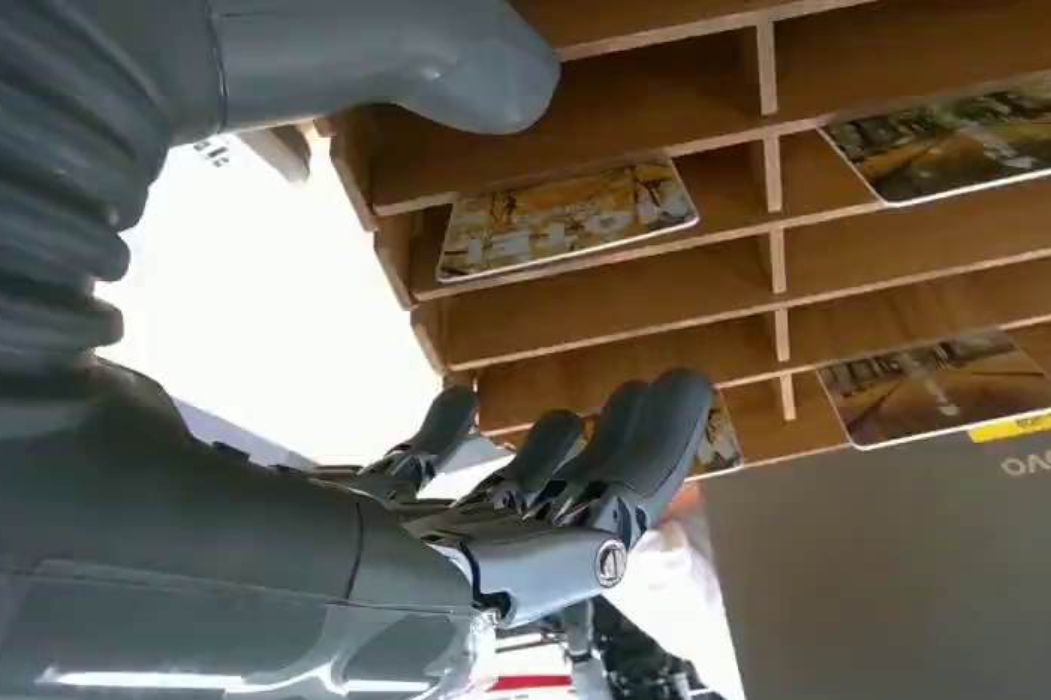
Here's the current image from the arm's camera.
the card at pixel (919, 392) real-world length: 54 millimeters
